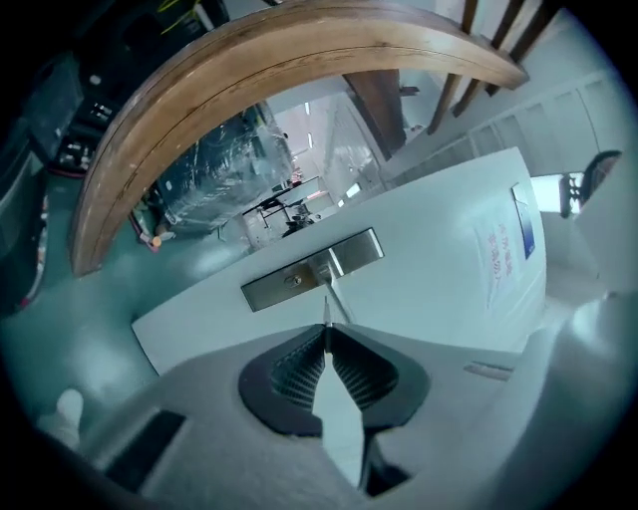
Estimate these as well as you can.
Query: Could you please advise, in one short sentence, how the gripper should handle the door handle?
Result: Grip the lever firmly and turn it gently before moving the door.
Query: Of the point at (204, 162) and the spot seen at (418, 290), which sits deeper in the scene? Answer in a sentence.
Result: The point at (204, 162) is further away.
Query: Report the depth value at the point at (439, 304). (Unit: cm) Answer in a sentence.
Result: It's roughly 28.3 cm from the lens.
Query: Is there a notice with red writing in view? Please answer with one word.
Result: Yes
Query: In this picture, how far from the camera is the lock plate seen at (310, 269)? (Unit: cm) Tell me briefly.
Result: Maybe 29.3 cm.
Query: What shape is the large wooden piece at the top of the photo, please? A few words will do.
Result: A long, curved arch
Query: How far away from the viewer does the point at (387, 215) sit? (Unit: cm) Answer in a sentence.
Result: I'd estimate 28.7 cm.
